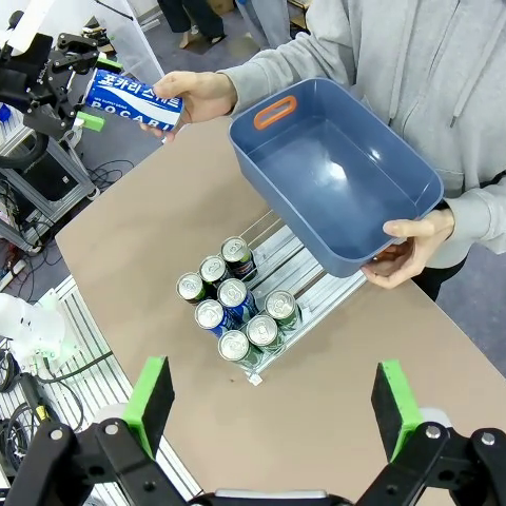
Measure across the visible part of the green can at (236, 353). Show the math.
Real span ≈ 4.6 cm
Endpoints: (229, 361), (248, 342)
Span in pixels = √((248 - 229)² + (361 - 342)²) = 27 px
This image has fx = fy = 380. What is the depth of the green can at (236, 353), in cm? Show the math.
Distance from the camera = focal length · real span / span in pixels = 380 · 4.6 / 27 = 64.7 cm
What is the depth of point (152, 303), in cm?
83.0
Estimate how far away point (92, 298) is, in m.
0.862
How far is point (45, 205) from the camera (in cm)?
182.9
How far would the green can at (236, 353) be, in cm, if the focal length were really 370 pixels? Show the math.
Distance from the camera = focal length · real span / span in pixels = 370 · 4.6 / 27 = 63.0 cm
